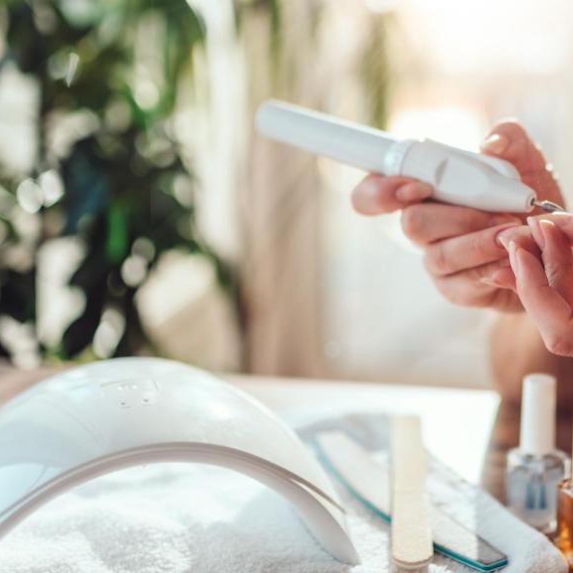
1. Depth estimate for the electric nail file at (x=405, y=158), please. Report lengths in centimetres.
68.6 cm
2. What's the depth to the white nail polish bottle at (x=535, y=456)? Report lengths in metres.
0.690 m
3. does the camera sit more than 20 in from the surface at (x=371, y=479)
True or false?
True
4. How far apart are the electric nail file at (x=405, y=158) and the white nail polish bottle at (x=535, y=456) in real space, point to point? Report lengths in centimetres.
15.7 cm
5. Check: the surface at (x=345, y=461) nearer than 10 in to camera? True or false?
False
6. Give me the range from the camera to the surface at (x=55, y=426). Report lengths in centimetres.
61.3 cm
